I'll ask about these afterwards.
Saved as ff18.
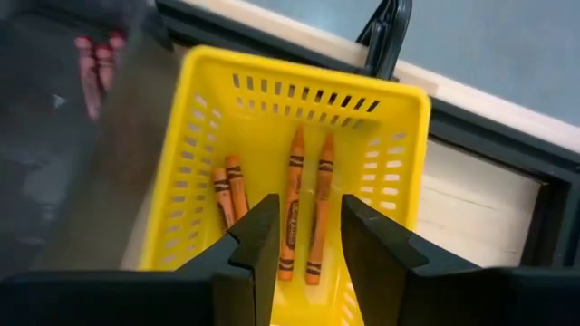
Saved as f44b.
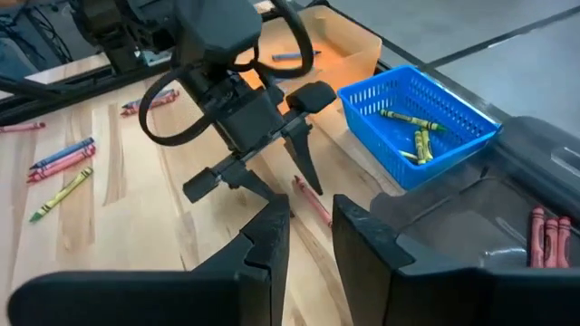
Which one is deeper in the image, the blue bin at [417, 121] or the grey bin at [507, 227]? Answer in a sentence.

Given the grey bin at [507, 227] and the blue bin at [417, 121], the farther one from the lens is the blue bin.

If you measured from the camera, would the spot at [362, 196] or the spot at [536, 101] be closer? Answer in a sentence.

Between the spot at [362, 196] and the spot at [536, 101], the one more in the foreground is the spot at [362, 196].

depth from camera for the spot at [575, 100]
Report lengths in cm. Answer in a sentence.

The camera sees the spot at [575, 100] at a depth of 152.4cm.

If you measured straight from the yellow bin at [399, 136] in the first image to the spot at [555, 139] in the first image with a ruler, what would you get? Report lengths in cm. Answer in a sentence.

Measured point to point, the yellow bin at [399, 136] in the first image and the spot at [555, 139] in the first image are 12.3cm apart.

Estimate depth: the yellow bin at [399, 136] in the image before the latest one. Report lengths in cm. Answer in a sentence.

The distance from the camera to the yellow bin at [399, 136] in the image before the latest one is 15.0cm.

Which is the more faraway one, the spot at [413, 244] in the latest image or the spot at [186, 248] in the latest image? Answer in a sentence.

Ranking the spot at [413, 244] in the latest image and the spot at [186, 248] in the latest image by depth, the farther comes out as the spot at [186, 248] in the latest image.

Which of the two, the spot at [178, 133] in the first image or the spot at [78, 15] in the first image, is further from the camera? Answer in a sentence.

Depth comparison of the spot at [178, 133] in the first image and the spot at [78, 15] in the first image: the farther is the spot at [78, 15] in the first image.

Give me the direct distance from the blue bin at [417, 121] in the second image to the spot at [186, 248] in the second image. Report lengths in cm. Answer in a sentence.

Measured point to point, the blue bin at [417, 121] in the second image and the spot at [186, 248] in the second image are 31.6cm apart.

